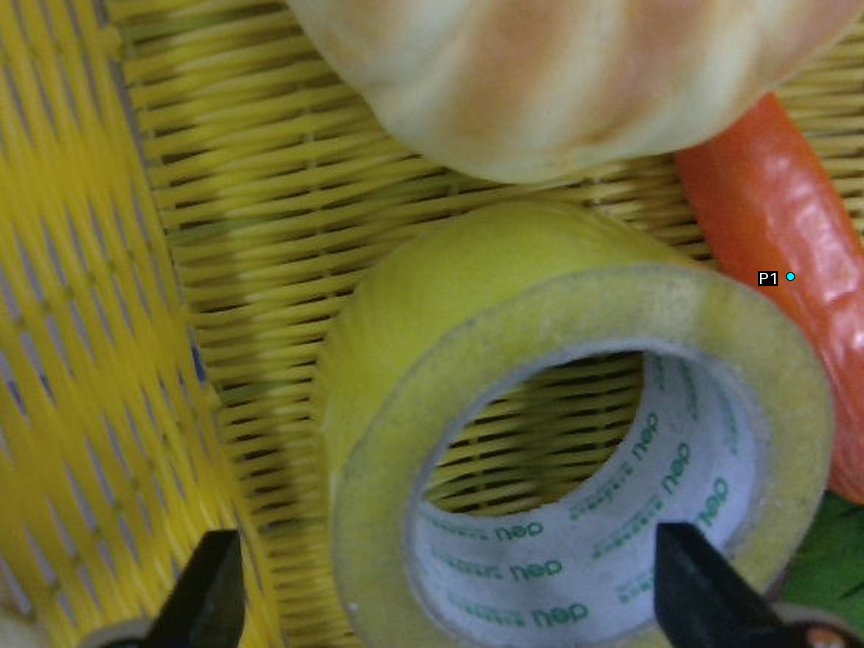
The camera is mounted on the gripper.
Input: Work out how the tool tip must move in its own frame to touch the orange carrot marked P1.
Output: Right by 7.9 cm, up by 6.1 cm and forward by 0.5 cm
